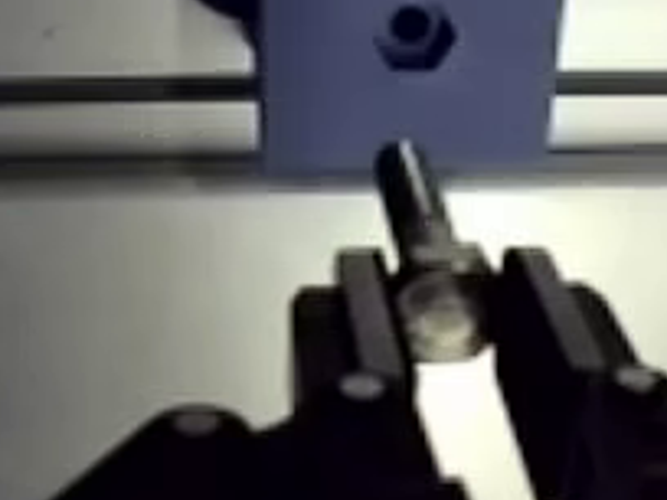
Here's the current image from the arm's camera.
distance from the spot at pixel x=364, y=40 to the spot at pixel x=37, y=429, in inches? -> Approximately 8.6 in
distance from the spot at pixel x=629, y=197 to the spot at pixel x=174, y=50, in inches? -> Approximately 6.2 in
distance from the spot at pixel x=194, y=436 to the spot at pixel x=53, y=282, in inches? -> Approximately 11.5 in
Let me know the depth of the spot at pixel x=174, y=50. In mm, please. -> Approximately 375 mm
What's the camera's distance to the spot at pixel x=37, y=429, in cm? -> Approximately 44.6 cm
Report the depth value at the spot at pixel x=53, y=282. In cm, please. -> Approximately 40.9 cm
